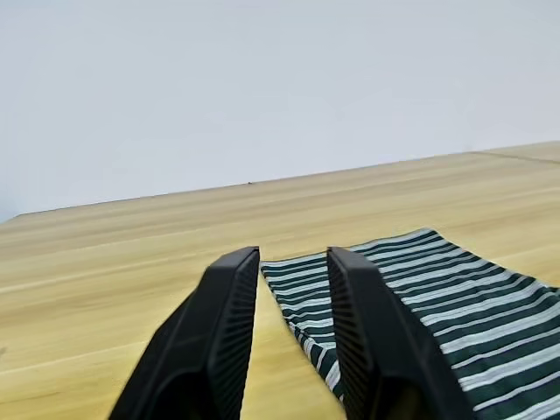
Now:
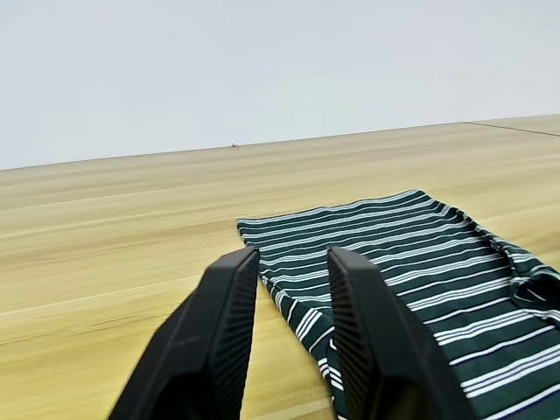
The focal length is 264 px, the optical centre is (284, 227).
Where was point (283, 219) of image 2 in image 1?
[303, 260]
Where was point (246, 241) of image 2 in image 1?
[270, 284]
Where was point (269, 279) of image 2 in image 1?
[296, 325]
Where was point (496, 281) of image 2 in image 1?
[513, 324]
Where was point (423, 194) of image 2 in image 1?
[435, 234]
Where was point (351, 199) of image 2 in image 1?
[366, 238]
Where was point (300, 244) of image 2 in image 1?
[322, 287]
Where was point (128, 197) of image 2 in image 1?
[157, 240]
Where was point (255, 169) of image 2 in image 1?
[273, 208]
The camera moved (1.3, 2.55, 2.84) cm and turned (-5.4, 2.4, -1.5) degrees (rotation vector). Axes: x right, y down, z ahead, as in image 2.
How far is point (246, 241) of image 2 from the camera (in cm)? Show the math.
Same point in image 1: (270, 284)
Lens distortion: small
Without the rotation = (270, 284) rotated by (5.4, -2.4, 1.5) degrees = (258, 258)
Parallax in y = 258 - 241 = 17 px
Pixels from centre = 258 - 227 = 31 px
Depth = (focal length * move down - pixels from centre * move ahead) / parallax = (264 * 2.55 - 31 * 2.84) / 17 = (673.2 - 88.04) / 17 = 585.16 / 17 = 34.4 cm
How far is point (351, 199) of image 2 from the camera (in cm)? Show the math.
Same point in image 1: (366, 238)
Lens distortion: small
Without the rotation = (366, 238) rotated by (5.4, -2.4, 1.5) degrees = (354, 215)
Parallax in y = 215 - 199 = 16 px
Pixels from centre = 215 - 227 = -12 px
Depth = (focal length * move down - pixels from centre * move ahead) / parallax = (264 * 2.55 - (-12) * 2.84) / 16 = (673.2 - (-34.08)) / 16 = 707.28 / 16 = 44.2 cm
